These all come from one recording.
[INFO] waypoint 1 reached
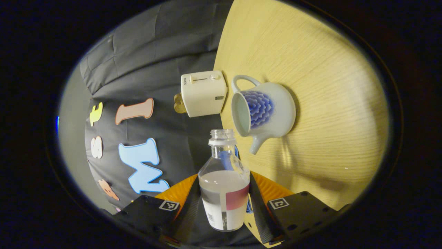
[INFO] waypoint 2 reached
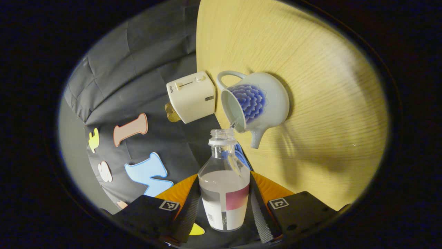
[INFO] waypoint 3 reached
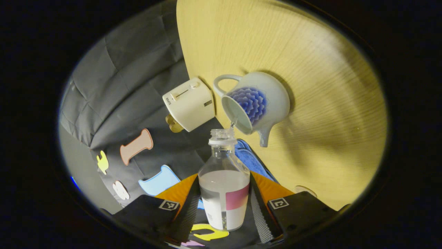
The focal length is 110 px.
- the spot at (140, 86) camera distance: 20.1 inches
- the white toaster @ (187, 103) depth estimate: 13.0 inches
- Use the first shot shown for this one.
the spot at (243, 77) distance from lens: 6.0 inches
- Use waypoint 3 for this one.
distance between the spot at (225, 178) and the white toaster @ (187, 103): 11.5 inches
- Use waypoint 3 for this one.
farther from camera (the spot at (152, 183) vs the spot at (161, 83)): The spot at (161, 83)
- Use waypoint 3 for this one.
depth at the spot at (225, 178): 3.8 inches
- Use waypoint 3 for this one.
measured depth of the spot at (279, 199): 2.5 inches
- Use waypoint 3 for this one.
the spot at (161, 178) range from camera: 18.4 inches
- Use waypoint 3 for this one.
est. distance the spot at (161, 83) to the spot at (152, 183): 26.9 inches
